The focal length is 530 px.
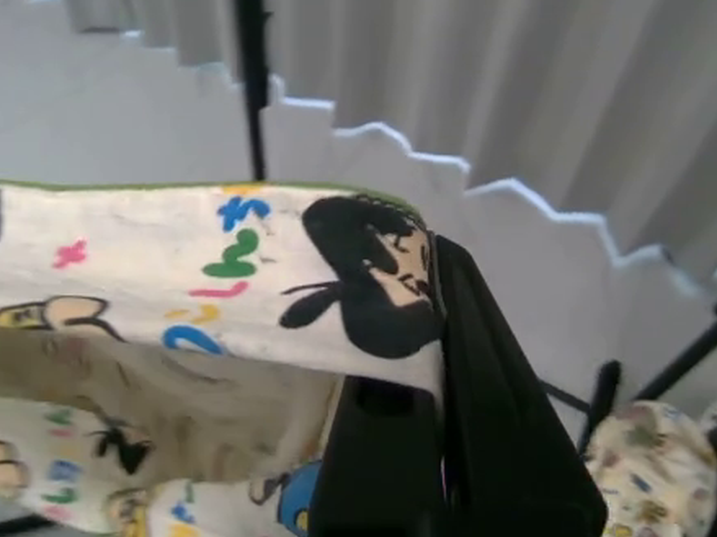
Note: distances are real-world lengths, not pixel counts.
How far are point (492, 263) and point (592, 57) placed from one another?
493 millimetres

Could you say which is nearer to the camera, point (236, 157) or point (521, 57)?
point (521, 57)

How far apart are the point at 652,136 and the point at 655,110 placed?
6.2 centimetres

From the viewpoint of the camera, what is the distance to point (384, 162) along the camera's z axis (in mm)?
1452

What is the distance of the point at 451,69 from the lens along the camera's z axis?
1255 millimetres

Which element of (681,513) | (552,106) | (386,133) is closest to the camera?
(681,513)

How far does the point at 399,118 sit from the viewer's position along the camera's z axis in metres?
1.455

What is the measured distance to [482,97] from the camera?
1.257m

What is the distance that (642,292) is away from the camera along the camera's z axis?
48.48 inches

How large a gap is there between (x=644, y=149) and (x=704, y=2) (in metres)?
0.317

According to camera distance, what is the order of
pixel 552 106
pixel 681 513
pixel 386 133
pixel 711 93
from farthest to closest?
pixel 386 133
pixel 552 106
pixel 711 93
pixel 681 513

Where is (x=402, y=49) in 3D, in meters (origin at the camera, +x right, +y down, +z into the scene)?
(0.112, -0.546, 1.303)

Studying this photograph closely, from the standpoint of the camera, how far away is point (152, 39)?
1.653 meters

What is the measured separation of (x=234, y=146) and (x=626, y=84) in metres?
0.965

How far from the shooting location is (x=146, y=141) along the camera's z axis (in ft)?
4.670

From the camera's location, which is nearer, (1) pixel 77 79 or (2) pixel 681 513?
(2) pixel 681 513

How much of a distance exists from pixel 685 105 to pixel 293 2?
96.7 cm

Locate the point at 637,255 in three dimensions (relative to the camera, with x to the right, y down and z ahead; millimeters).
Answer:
(703, -33, 1288)

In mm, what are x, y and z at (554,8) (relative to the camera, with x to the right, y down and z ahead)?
(399, -528, 1043)

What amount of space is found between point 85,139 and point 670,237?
1514mm

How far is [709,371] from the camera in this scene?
3.653 ft

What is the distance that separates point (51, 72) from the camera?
1.572 m

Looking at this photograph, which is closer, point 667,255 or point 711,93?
point 711,93
